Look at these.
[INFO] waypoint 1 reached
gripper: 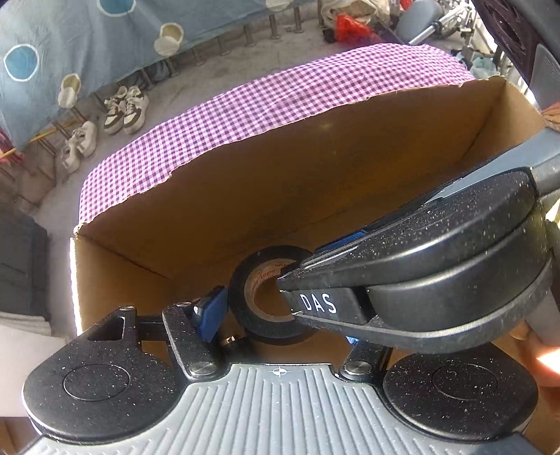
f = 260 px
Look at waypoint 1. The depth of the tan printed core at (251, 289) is 14.5 cm.
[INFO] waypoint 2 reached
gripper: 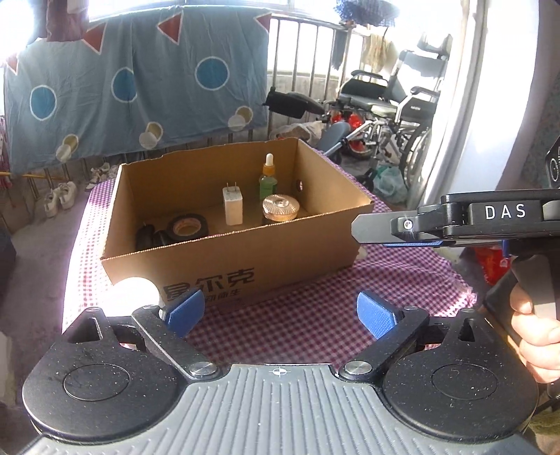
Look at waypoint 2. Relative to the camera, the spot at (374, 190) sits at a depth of 127.8 cm.
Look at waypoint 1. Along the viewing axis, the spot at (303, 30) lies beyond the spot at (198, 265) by 88.3 cm.
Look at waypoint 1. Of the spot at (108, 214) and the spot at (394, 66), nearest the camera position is the spot at (108, 214).
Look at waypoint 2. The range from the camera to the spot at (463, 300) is 30.1 cm.
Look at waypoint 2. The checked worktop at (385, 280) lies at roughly 33.1 cm from the camera.
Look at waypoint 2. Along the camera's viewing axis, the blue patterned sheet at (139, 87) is 109.4 cm out.
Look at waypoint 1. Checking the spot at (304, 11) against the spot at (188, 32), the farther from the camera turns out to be the spot at (304, 11).
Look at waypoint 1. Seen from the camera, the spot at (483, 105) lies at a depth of 13.0 cm.
